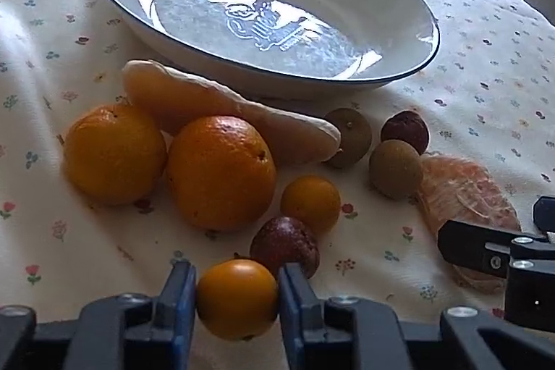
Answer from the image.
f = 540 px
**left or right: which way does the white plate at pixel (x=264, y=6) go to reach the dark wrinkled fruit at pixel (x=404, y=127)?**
right

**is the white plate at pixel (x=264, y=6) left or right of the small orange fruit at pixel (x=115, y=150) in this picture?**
right

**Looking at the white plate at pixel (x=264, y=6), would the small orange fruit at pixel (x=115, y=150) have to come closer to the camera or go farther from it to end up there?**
farther

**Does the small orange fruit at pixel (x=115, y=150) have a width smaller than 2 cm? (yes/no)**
no

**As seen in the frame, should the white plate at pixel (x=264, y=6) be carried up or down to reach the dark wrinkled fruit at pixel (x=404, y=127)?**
down

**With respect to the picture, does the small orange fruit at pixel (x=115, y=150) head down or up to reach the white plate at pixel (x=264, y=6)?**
up

